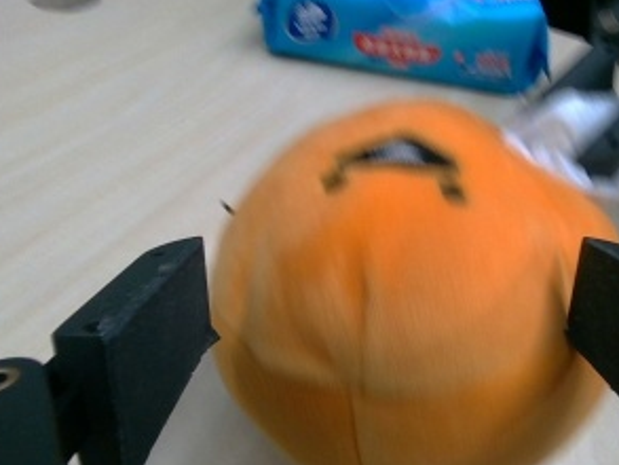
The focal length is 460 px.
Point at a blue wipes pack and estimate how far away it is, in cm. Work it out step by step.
Location: (453, 30)
Opposite edges: (265, 34), (546, 34)
Span in the image = 546 - 265 = 281 px
Actual span ≈ 19.5 cm
Distance = focal length × actual span / span in the image = 460 × 19.5 / 281 = 31.9 cm
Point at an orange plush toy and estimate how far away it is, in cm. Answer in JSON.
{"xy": [400, 364], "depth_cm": 9.5}
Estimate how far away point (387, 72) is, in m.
0.33
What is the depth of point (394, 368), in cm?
9.5
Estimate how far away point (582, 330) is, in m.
0.09
